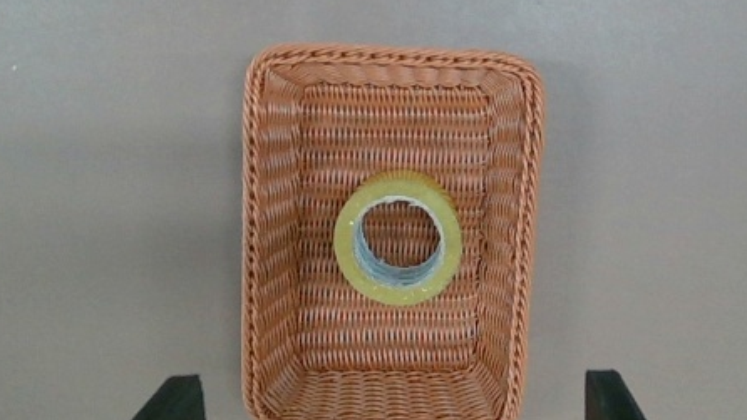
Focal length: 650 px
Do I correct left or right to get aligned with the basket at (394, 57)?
left
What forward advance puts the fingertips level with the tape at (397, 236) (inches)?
16.9 inches
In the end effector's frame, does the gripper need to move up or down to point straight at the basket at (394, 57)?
up
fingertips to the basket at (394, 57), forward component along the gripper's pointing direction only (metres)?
0.384 metres
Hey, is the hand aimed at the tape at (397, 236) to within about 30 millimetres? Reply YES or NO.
NO
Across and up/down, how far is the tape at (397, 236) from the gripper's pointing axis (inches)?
left: 0.9 inches / down: 2.8 inches
